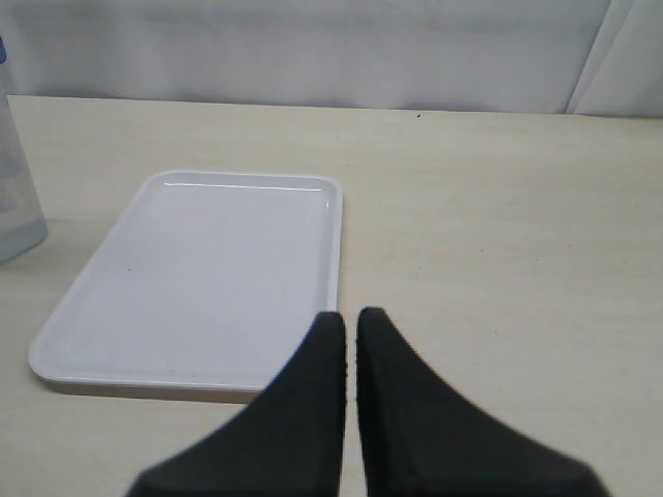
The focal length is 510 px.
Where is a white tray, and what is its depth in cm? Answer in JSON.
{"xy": [210, 279], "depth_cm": 41.6}
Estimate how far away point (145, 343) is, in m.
0.359
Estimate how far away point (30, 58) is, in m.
0.708
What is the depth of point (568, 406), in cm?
33.2
